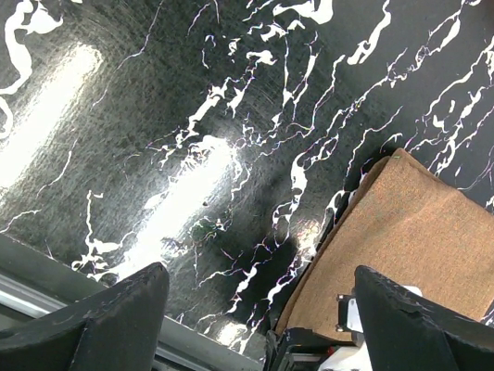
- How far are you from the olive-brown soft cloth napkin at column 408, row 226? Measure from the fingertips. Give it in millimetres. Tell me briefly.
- The fingertips are 258mm from the olive-brown soft cloth napkin.
